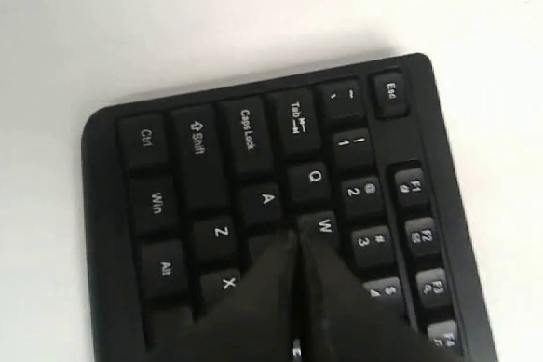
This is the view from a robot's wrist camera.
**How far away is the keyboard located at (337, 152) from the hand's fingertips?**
roughly 66 mm

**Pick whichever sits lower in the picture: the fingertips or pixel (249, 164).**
the fingertips

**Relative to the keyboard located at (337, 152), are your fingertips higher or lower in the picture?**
lower

